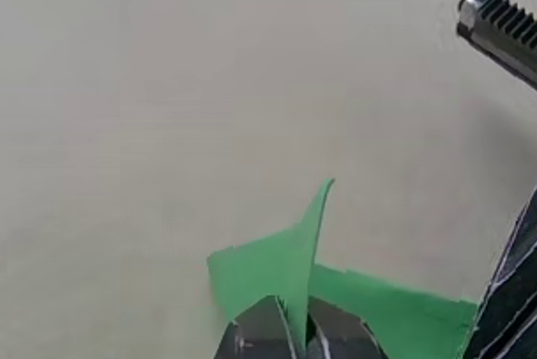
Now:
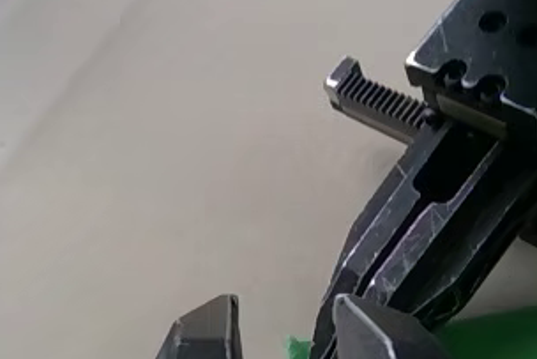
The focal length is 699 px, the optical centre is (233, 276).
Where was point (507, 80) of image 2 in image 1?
moved
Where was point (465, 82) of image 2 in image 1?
moved
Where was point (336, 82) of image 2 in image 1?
moved
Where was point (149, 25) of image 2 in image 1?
out of view
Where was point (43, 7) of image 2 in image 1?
out of view
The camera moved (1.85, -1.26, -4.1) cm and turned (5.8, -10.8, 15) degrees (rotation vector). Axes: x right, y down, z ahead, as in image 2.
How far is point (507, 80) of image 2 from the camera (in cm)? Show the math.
In image 1: it moved, so can't triangulate
Depth by eye ≈ 14.9 cm
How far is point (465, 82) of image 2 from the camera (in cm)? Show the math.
In image 1: it moved, so can't triangulate
Depth by eye ≈ 15.2 cm
